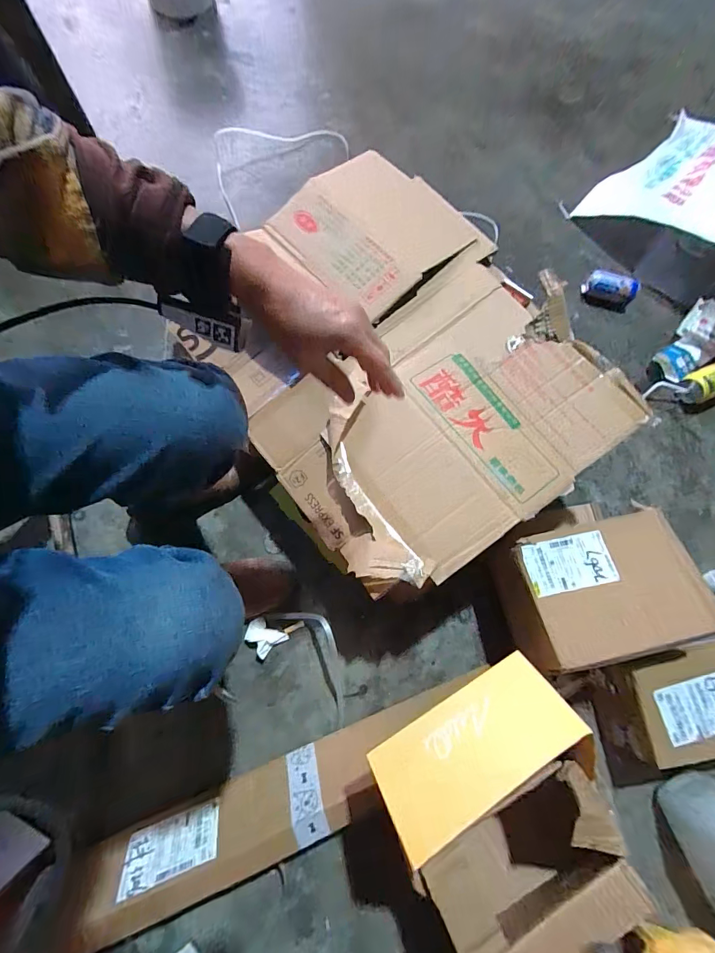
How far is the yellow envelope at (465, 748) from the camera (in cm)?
41.6
